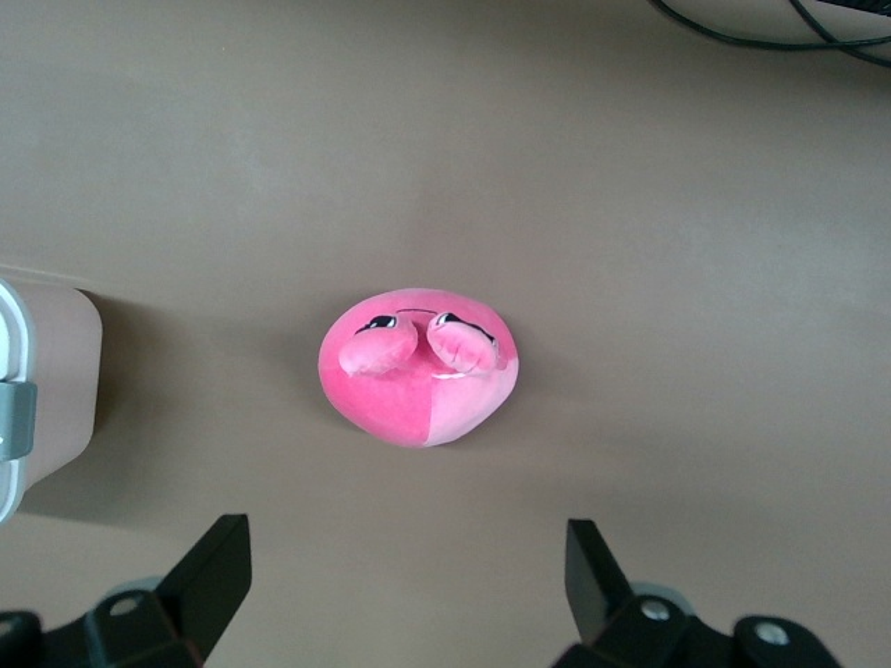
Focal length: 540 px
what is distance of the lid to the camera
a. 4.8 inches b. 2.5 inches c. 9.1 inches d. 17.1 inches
d.
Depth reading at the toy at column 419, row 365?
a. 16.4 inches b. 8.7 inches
a.
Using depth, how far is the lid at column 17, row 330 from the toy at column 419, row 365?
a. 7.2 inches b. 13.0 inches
b.
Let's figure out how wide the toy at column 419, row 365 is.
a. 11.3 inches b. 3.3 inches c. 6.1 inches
c.
